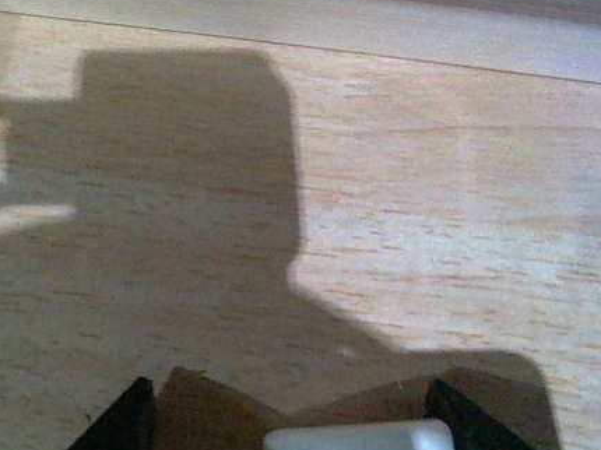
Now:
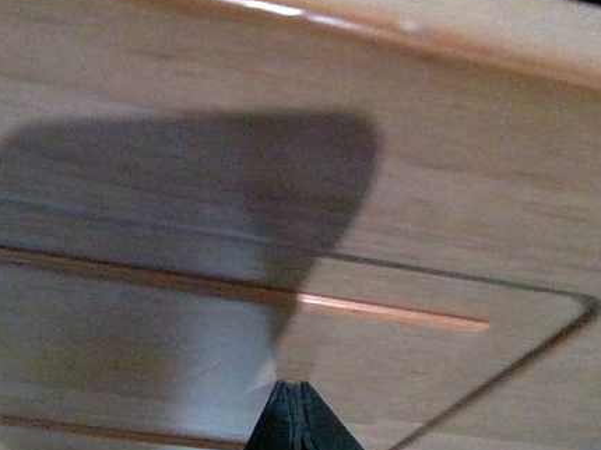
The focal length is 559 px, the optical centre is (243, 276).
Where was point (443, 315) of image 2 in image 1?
out of view
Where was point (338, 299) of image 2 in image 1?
out of view
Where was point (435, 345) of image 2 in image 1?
out of view
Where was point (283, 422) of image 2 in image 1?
on the gripper
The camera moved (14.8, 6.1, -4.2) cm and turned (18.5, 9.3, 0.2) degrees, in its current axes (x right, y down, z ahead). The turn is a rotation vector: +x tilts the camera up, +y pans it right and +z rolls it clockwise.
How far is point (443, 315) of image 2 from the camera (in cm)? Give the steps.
Match in image 1: out of view, so can't triangulate
Depth ~ 10.3 cm
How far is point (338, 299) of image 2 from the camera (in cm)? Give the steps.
Match in image 1: out of view, so can't triangulate
Depth ~ 10.0 cm
